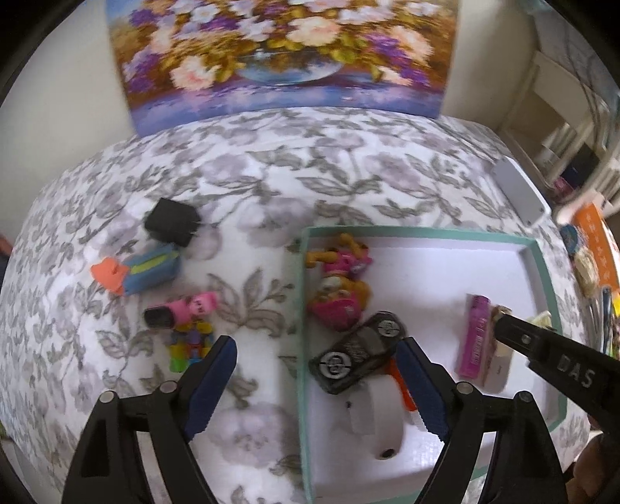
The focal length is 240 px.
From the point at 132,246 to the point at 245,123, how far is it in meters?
0.25

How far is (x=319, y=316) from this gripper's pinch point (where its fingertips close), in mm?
35

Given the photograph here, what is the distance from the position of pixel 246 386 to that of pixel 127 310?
0.15m

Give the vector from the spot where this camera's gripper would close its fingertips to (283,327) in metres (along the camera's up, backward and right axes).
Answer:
(-0.010, -0.060, -0.025)

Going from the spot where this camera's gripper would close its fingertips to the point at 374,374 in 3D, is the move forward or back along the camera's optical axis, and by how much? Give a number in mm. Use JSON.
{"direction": "forward", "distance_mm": 25}

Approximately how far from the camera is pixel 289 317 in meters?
0.19

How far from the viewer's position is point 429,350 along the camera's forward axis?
180 mm

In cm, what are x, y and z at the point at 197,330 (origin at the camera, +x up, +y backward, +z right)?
(-4.2, -15.7, -8.5)

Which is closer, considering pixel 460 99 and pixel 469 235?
pixel 469 235

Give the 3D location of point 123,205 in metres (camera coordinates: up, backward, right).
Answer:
(0.096, -0.247, -0.270)

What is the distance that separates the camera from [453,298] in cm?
19.9

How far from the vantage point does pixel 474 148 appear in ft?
1.03

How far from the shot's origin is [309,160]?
0.27 m

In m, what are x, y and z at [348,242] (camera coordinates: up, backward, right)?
(0.025, -0.195, 0.029)

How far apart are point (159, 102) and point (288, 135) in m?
0.27

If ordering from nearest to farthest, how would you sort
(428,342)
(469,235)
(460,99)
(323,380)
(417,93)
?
1. (323,380)
2. (428,342)
3. (469,235)
4. (417,93)
5. (460,99)

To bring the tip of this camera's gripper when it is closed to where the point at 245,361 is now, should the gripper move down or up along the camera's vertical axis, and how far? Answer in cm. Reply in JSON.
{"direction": "down", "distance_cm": 3.6}

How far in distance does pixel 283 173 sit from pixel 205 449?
29.3 centimetres

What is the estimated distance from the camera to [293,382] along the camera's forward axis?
17.2cm

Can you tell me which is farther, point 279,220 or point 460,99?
point 460,99

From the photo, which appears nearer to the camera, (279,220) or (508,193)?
(279,220)

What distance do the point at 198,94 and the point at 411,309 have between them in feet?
1.47

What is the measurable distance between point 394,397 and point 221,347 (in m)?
0.11

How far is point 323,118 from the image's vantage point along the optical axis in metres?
0.32

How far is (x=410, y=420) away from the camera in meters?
0.16

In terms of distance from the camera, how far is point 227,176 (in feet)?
0.84

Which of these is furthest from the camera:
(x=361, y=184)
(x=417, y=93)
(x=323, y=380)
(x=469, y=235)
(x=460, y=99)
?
(x=460, y=99)
